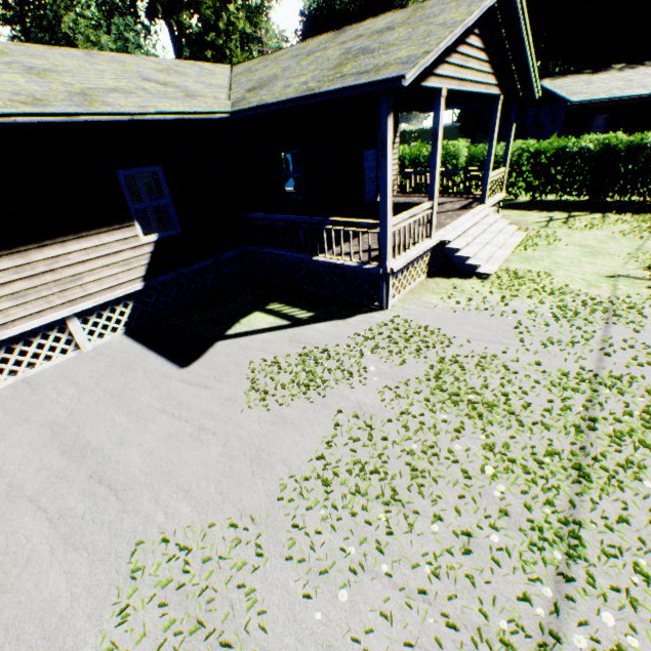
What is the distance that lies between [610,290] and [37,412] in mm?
12268

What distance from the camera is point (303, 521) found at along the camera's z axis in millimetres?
3656

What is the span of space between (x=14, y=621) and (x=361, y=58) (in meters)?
9.73

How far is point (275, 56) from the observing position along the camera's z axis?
11.4 metres

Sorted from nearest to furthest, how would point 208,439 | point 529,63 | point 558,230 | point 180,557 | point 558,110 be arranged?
point 180,557
point 208,439
point 529,63
point 558,230
point 558,110

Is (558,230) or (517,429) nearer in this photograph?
(517,429)

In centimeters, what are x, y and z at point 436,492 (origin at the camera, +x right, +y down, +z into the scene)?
(130, 197, 385)

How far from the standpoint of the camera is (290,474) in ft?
13.9

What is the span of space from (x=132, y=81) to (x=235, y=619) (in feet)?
35.2

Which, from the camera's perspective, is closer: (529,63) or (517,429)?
(517,429)

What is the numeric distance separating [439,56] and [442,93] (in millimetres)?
690

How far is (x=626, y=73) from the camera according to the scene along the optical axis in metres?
24.4

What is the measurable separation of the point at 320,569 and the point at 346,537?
39 cm

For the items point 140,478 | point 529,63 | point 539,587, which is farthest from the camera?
point 529,63

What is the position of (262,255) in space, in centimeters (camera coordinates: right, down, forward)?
(-191, -212, 1005)

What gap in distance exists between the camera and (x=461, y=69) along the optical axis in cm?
796

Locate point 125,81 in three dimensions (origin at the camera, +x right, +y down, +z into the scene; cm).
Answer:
(-479, -584, 787)

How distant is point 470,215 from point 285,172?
61.3 ft

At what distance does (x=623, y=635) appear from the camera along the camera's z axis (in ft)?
8.71

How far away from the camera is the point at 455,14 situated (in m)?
6.63

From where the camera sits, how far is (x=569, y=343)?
6133 millimetres

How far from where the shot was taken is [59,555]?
3.61 meters
